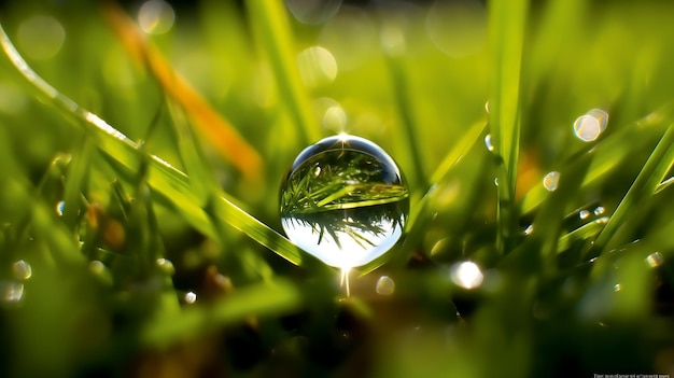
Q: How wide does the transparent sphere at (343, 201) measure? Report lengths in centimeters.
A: 1.6 cm
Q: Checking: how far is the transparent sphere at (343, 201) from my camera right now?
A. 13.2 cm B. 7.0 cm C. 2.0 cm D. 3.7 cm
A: A
